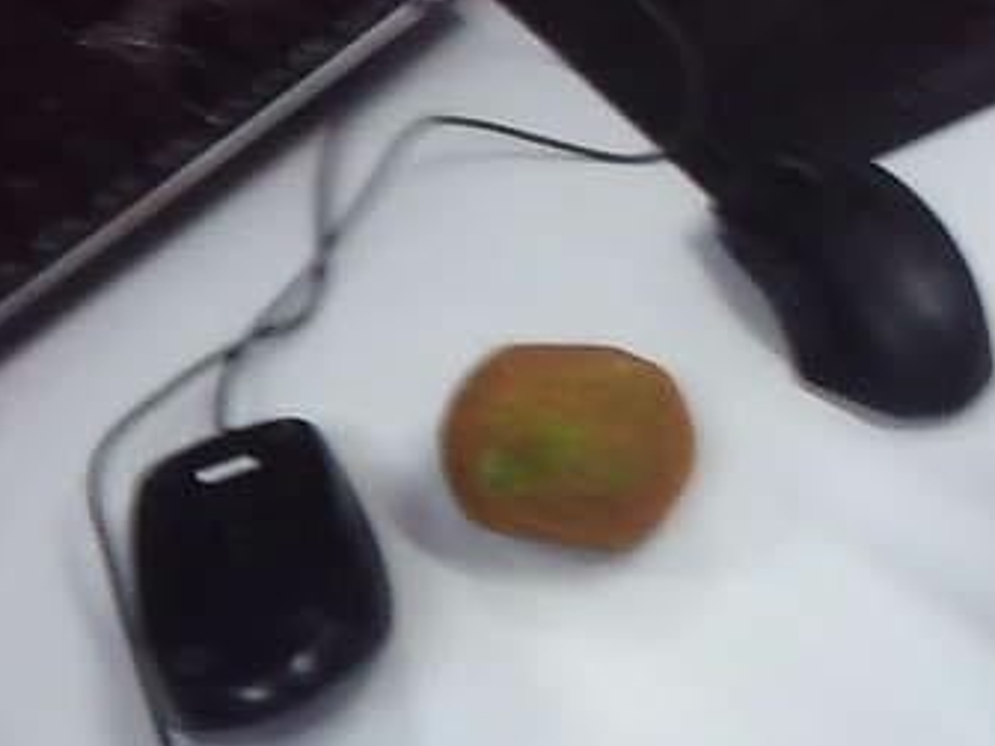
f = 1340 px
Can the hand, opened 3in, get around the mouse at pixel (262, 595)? yes
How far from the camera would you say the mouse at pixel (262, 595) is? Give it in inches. 12.4
